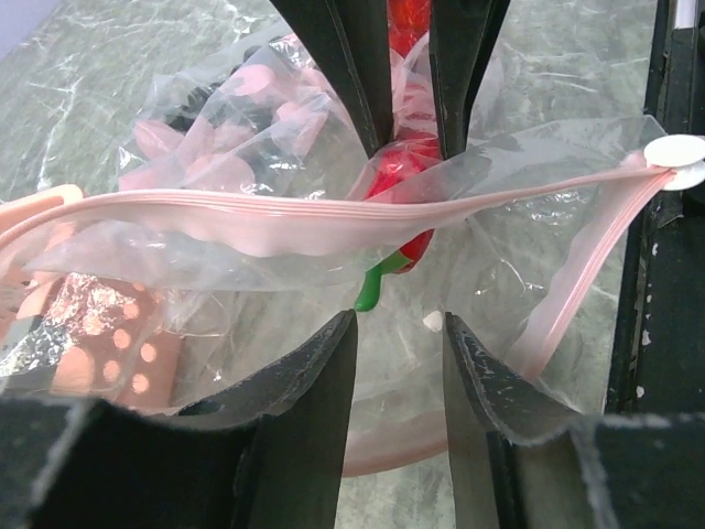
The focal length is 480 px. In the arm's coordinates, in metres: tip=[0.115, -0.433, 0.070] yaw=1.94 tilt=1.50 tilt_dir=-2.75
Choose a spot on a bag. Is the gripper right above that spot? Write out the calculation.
Bag: at (229, 208)
Going straight down, the gripper lands at: (400, 323)
Offset right in the picture ~ -0.018 m
Offset up in the picture ~ 0.000 m
Picture right, in the arm's axes = (cos(yaw), sin(yaw)) = (cos(1.94), sin(1.94)) = (-0.361, 0.933)
Picture up, in the arm's axes = (-sin(yaw), cos(yaw)) = (-0.933, -0.361)
Move = offset right * picture right + offset up * picture up = -0.018 * (-0.361, 0.933) + 0.000 * (-0.933, -0.361) = (0.006, -0.017) m
New position = tip + move = (0.115, -0.433) + (0.006, -0.017) = (0.121, -0.450) m
Distance to move = sqrt(0.006**2 + (-0.017)**2) = 0.018 m
Lined up (within 0.02 m)? 0.018 < 0.02, so yes
